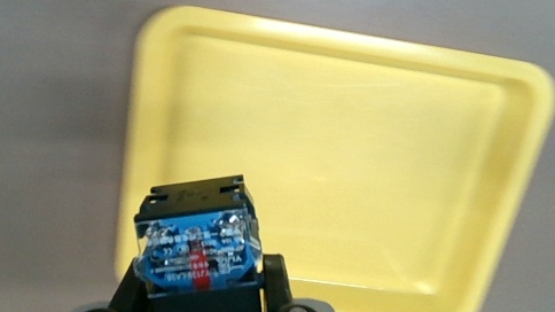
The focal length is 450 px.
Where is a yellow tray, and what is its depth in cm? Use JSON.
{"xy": [385, 154], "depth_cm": 39.0}
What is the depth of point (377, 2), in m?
0.352
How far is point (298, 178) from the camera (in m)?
0.395
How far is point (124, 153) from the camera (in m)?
0.383
